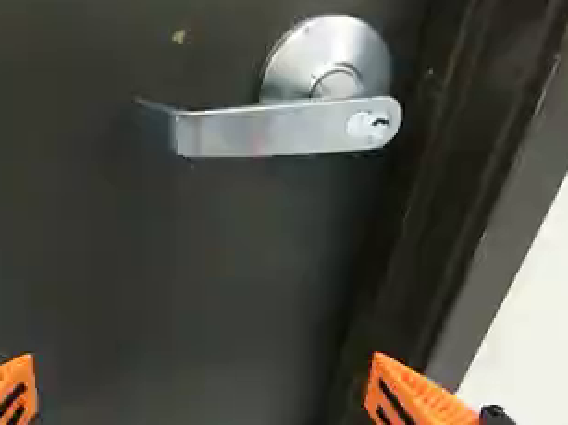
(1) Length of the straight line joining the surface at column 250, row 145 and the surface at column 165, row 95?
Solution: About 7.9 centimeters
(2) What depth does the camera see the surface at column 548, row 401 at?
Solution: About 48.2 centimeters
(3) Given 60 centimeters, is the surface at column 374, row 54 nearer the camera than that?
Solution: Yes
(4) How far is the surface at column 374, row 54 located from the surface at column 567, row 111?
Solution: About 10.5 centimeters
